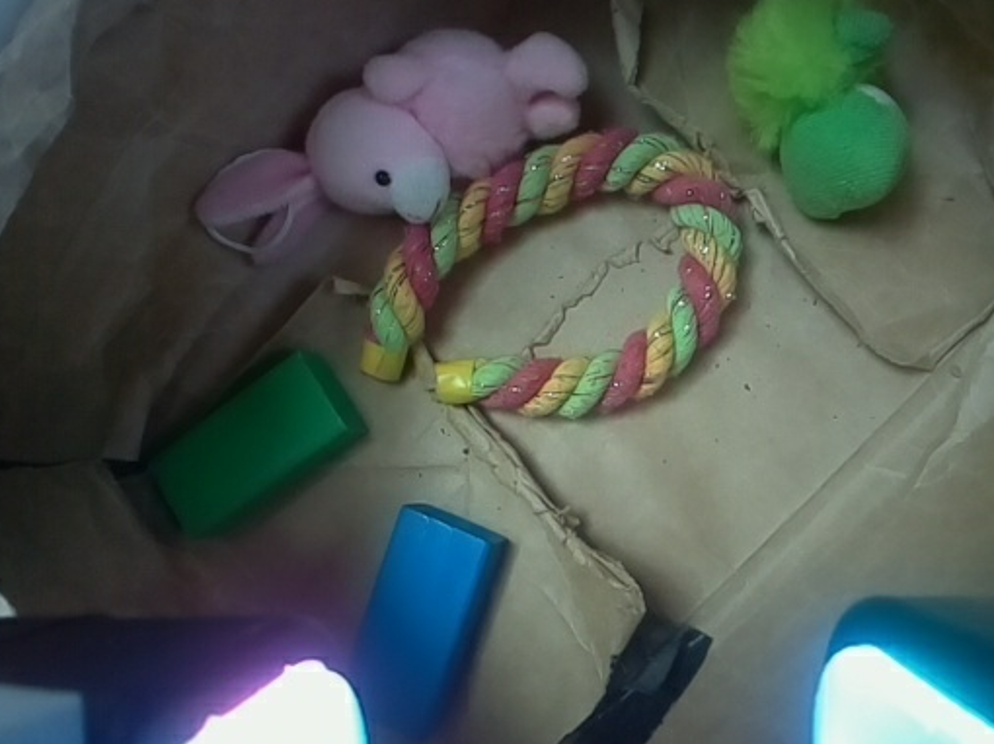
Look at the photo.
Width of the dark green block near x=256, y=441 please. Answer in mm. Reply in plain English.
The estimated width of the dark green block near x=256, y=441 is 36 millimeters.
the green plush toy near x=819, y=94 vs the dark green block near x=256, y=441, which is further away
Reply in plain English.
For the green plush toy near x=819, y=94 versus the dark green block near x=256, y=441, the deeper object is the dark green block.
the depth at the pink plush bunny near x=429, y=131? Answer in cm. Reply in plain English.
In camera coordinates, the pink plush bunny near x=429, y=131 has a depth of 19.4 centimeters.
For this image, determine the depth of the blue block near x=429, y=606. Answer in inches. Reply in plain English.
The blue block near x=429, y=606 is at a depth of 8.2 inches.
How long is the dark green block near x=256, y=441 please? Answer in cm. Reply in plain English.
The true length of the dark green block near x=256, y=441, not its pixel size, is 7.1 centimeters.
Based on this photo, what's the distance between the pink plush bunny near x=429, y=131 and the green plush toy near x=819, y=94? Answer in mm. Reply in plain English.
The actual distance between the pink plush bunny near x=429, y=131 and the green plush toy near x=819, y=94 is close to 117 millimeters.
